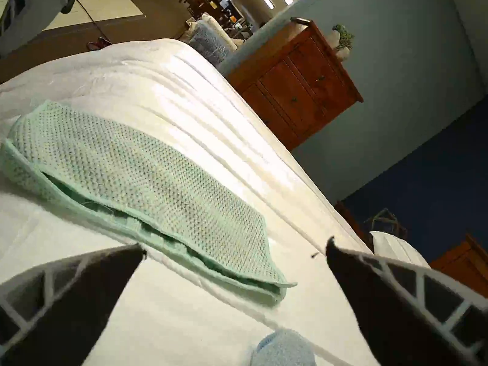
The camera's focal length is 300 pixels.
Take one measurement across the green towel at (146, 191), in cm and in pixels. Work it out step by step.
True span ≈ 27.1 cm
Opposite edges: (12, 127), (269, 250)
Span in the image = √((269 − 12)² + (250 − 127)²) = 285 px
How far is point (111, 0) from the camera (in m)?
3.43
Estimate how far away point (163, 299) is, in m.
0.18
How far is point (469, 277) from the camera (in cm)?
160.8
